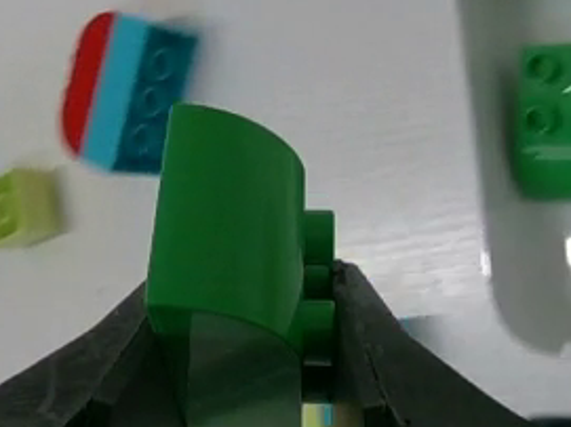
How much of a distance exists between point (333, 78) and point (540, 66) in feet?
0.288

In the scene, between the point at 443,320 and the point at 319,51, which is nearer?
the point at 443,320

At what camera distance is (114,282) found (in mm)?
373

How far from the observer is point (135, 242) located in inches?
14.45

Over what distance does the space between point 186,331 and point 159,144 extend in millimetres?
249

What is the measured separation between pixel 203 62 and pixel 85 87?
0.050 m

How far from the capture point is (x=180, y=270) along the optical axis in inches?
4.23

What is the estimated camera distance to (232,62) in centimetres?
33.8

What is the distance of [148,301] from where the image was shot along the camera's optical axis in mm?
107

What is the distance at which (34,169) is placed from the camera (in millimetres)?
389

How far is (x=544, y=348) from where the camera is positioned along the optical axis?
23.0 centimetres

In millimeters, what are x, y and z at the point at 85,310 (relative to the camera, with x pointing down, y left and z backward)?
(44, 92, -384)

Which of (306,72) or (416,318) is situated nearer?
(416,318)

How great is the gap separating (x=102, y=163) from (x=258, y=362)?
0.770 ft

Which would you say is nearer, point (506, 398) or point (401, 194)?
point (506, 398)

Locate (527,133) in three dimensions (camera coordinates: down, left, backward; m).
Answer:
(-0.024, -0.073, -0.249)

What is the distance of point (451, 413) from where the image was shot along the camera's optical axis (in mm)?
82
